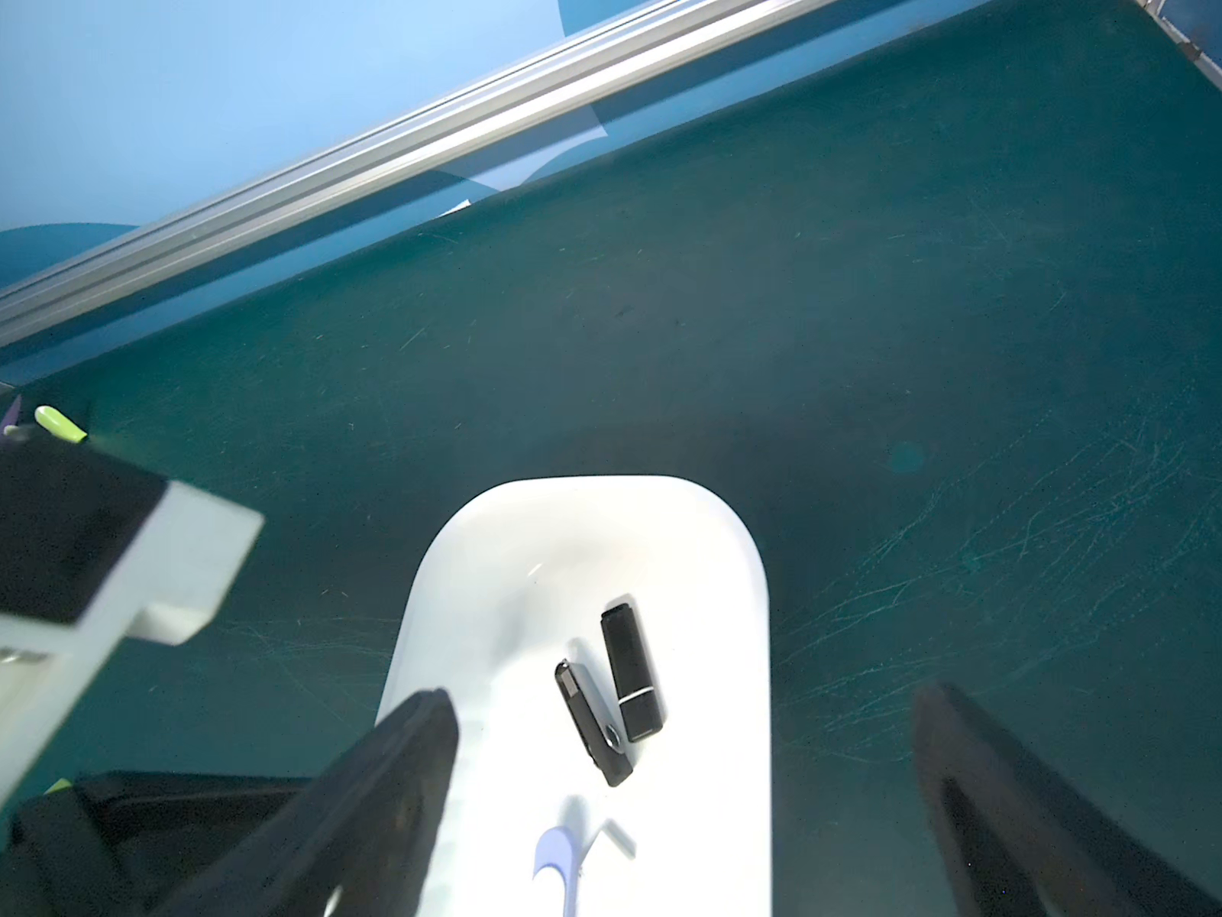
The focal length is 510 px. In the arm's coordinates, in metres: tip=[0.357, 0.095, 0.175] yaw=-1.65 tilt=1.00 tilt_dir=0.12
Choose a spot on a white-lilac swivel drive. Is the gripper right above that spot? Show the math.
White-lilac swivel drive: at (559, 861)
Where the gripper would land: (774, 741)
Offset right in the picture ≈ -0.099 m
Offset up in the picture ≈ -0.045 m
Picture right, in the arm's axes = (cos(yaw), sin(yaw)) = (cos(-1.65), sin(-1.65)) = (-0.079, -0.997)
Picture up, in the arm's axes = (-sin(yaw), cos(yaw)) = (0.997, -0.079)
Move = offset right × picture right + offset up × picture up = -0.099 × (-0.079, -0.997) + (-0.045) × (0.997, -0.079) = (-0.037, 0.102) m
New position = tip + move = (0.357, 0.095) + (-0.037, 0.102) = (0.320, 0.197) m
Length of the move = √((-0.037)² + 0.102²) = 0.109 m
Lined up (within 0.02 m)? 0.109 ≥ 0.02, so no
